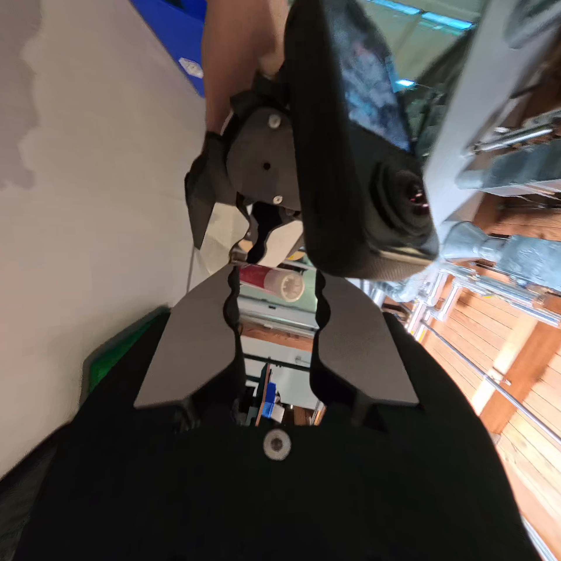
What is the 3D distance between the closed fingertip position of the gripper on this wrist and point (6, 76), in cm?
27.8

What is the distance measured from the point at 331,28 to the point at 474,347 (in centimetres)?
360.6

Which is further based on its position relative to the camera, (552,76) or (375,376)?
(552,76)

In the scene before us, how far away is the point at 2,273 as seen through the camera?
0.23 meters

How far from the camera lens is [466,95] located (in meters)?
2.50

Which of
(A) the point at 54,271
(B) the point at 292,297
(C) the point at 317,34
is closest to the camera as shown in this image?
(C) the point at 317,34

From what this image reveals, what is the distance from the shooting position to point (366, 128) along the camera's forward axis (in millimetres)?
72

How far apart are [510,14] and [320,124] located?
159.15 inches

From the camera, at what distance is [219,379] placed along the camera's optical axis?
0.07 metres

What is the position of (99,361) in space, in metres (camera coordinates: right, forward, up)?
(-0.295, 0.384, -0.132)

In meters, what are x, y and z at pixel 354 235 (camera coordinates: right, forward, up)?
(0.019, 0.061, 0.012)

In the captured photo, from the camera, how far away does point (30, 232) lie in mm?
240

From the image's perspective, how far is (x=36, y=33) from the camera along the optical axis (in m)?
0.20

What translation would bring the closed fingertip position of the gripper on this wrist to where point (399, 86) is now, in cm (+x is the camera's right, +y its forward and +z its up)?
(230.6, 439.9, 374.7)

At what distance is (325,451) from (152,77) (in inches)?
19.89

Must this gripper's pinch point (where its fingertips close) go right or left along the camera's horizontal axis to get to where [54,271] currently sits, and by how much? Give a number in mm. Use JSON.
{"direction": "left", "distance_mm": 265}

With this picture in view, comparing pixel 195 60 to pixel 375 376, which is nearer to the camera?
pixel 375 376

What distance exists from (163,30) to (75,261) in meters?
0.34

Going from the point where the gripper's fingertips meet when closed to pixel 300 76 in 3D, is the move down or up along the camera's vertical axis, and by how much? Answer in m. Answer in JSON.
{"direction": "up", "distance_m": 0.066}

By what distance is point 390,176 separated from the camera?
66 mm

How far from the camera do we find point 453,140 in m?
2.62

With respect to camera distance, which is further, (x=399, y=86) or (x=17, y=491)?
(x=399, y=86)

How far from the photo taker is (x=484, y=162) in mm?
2688

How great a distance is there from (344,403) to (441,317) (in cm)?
338.0

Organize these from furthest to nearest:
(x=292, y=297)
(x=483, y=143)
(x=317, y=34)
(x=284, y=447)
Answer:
(x=483, y=143)
(x=292, y=297)
(x=317, y=34)
(x=284, y=447)

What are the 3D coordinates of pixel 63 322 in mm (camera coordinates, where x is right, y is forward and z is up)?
(-284, 308, -55)

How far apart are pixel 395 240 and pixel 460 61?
5245 millimetres
